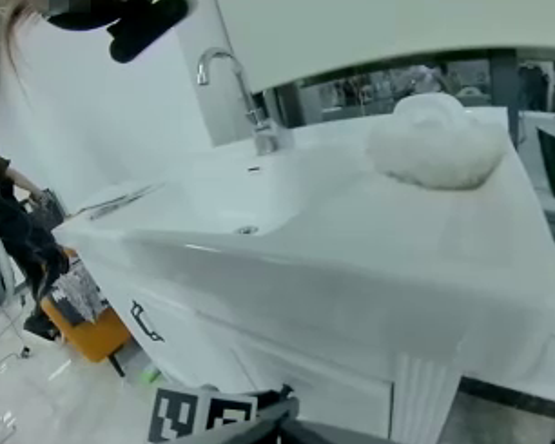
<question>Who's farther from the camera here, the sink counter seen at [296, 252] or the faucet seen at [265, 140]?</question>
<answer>the faucet</answer>
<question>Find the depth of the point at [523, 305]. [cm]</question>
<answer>7.9 cm</answer>
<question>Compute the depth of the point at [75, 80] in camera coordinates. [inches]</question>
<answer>48.2 in</answer>
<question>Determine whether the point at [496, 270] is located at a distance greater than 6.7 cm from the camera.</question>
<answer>yep</answer>
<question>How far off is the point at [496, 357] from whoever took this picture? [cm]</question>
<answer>9.1 cm</answer>
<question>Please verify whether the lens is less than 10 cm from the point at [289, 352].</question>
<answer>nope</answer>
